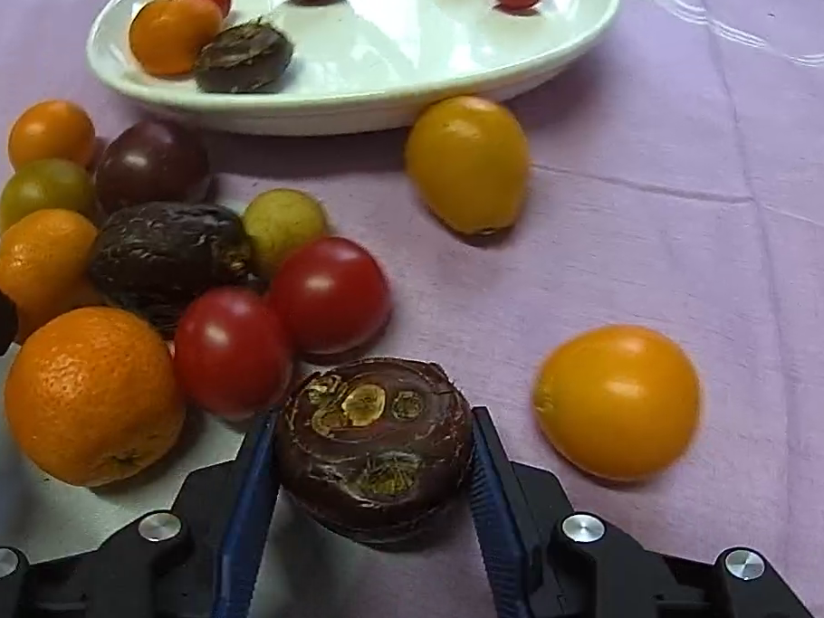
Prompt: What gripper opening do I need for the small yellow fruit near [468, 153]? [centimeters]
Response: 3.6

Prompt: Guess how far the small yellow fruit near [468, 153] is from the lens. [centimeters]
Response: 15.3

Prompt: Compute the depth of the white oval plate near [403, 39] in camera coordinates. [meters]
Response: 0.240

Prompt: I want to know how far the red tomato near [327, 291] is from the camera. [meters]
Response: 0.135

